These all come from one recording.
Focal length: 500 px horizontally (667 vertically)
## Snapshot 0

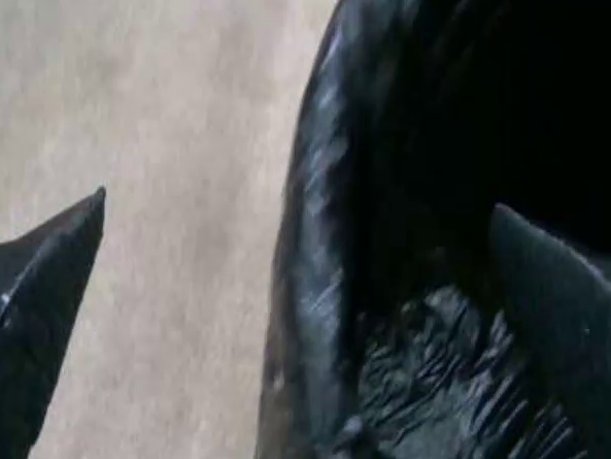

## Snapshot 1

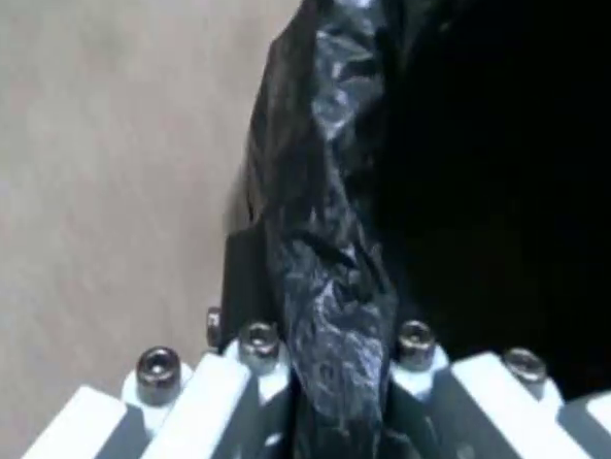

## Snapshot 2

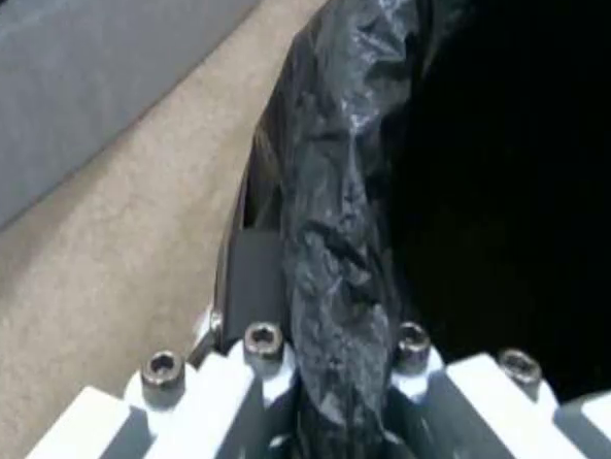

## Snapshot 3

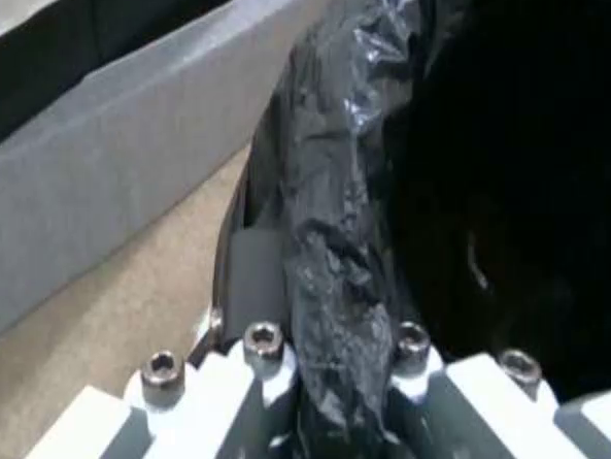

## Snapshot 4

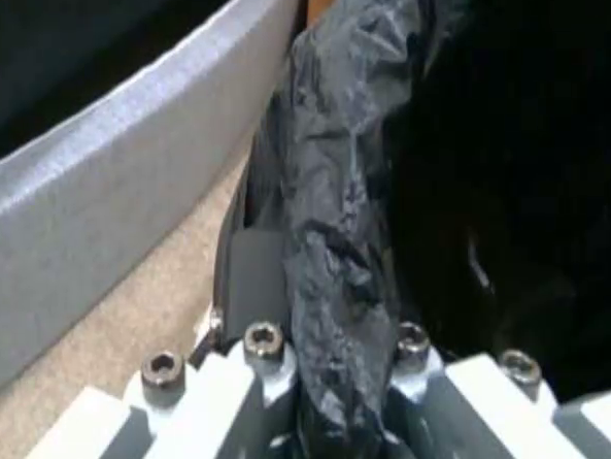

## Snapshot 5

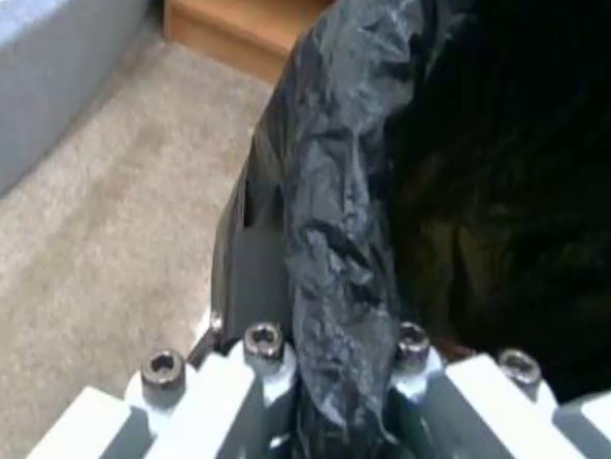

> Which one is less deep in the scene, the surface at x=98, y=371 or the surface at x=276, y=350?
The surface at x=276, y=350
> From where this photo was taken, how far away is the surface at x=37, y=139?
0.643m
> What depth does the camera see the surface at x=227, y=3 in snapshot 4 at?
0.707m
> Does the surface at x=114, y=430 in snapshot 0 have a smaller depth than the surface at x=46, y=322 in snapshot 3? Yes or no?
Yes
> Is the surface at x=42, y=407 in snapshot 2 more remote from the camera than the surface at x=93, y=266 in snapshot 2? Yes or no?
No
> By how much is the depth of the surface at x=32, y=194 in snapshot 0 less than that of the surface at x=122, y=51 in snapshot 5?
0.423m
